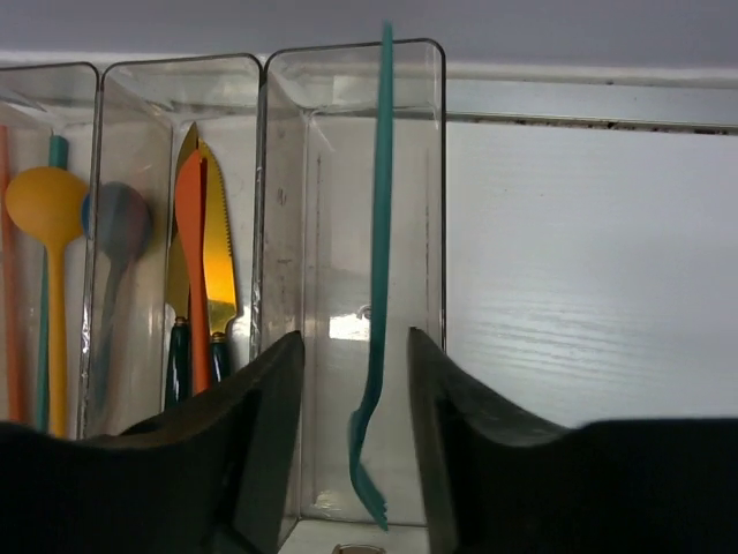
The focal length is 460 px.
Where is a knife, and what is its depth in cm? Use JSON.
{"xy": [216, 247], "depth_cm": 24.9}
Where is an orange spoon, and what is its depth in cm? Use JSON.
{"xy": [190, 181], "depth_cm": 25.0}
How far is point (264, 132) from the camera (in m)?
0.193
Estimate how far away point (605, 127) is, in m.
0.231
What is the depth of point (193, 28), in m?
0.226
